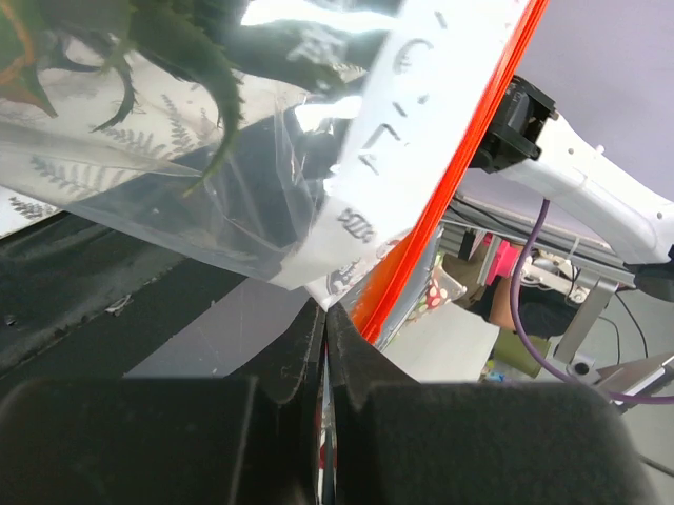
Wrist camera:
Which lies at the greater depth: the spot at pixel x=206, y=374 or the spot at pixel x=571, y=445? The spot at pixel x=206, y=374
Is the spot at pixel x=578, y=406 nearer to the camera than the spot at pixel x=551, y=152, or the other way round? The spot at pixel x=578, y=406
is the spot at pixel x=359, y=370 further away than 5.6 inches from cam
Reply YES or NO. NO
Estimate the camera's range to the spot at pixel x=619, y=374. In inches, please. 26.0 inches
distance camera the spot at pixel x=616, y=192
In inches, please. 15.8 inches
What distance separates the spot at pixel x=551, y=152 from the spot at pixel x=359, y=370 (inches)? 15.1 inches
Work out how far the spot at pixel x=206, y=374 is from the spot at pixel x=619, y=374. In inches, please. 26.0 inches
